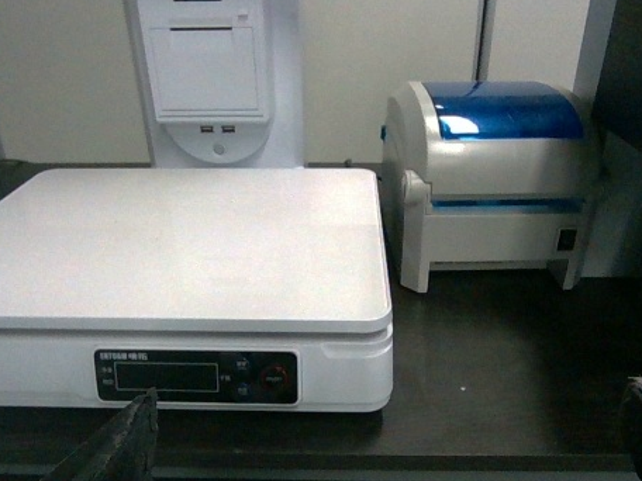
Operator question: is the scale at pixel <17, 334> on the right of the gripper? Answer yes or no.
No
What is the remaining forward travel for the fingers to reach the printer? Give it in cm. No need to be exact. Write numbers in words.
Thirty-nine centimetres
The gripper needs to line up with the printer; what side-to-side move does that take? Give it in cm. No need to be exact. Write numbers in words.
Right by twelve centimetres
